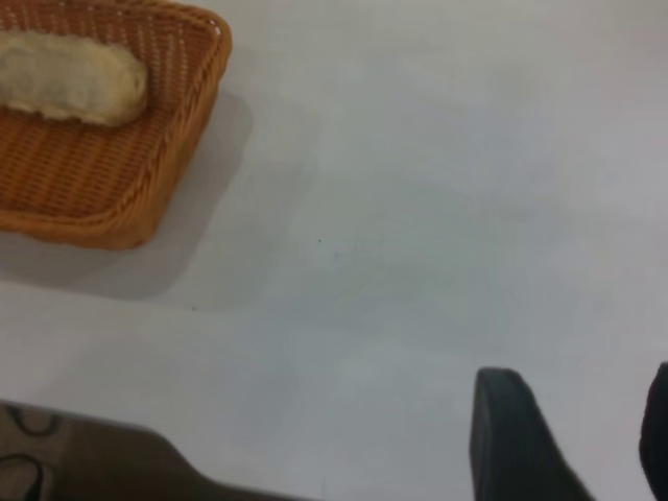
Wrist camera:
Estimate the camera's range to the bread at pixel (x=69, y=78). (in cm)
The depth is 48.3 centimetres.
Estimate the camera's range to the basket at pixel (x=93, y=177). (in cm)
The depth is 48.9 centimetres.
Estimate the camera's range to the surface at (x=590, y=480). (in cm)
The depth is 39.3 centimetres.
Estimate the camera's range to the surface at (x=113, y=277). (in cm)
The depth is 46.0 centimetres.
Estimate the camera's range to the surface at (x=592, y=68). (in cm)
The depth is 55.2 centimetres.
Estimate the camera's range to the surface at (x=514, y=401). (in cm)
The depth is 10.9 centimetres.
